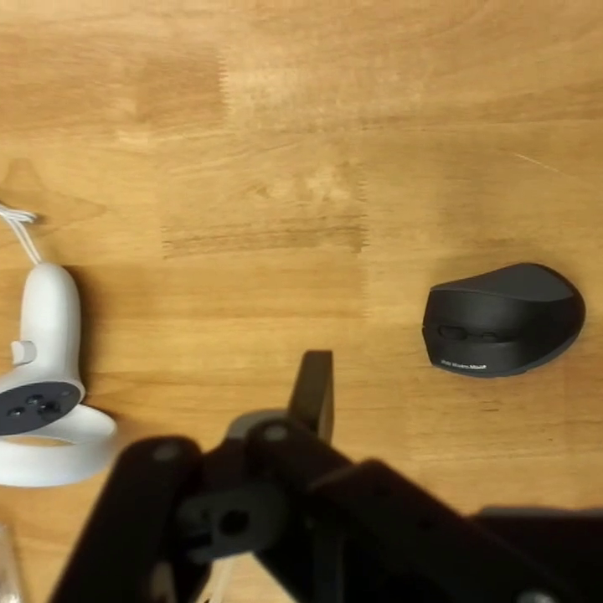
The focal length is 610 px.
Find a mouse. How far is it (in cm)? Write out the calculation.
Position in the image: (504, 315)
Edge pixels: (424, 343), (583, 301)
Span in the image = √((583 - 424)² + (343 - 301)²) = 164 px
True span ≈ 10.3 cm
Distance from the camera = focal length · true span / span in the image = 610 · 10.3 / 164 = 38.3 cm
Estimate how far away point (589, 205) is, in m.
0.39
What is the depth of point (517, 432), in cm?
43.0
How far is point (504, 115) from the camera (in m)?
0.37
